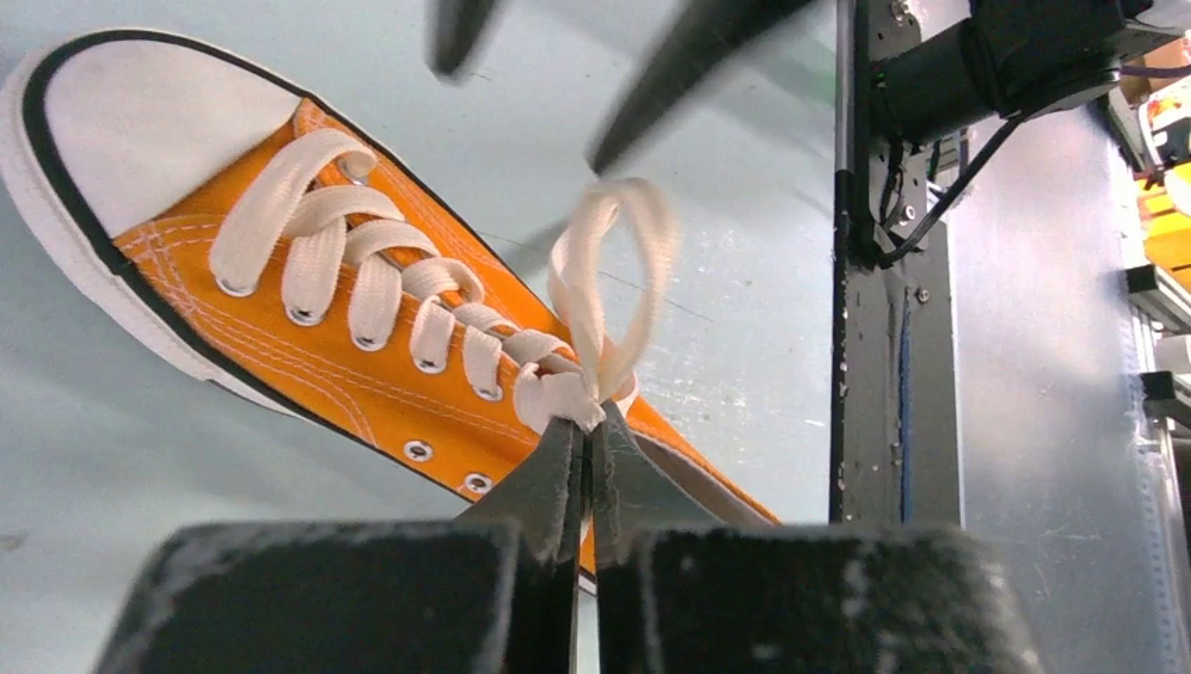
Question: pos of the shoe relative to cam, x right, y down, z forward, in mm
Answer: -78, -21, 141

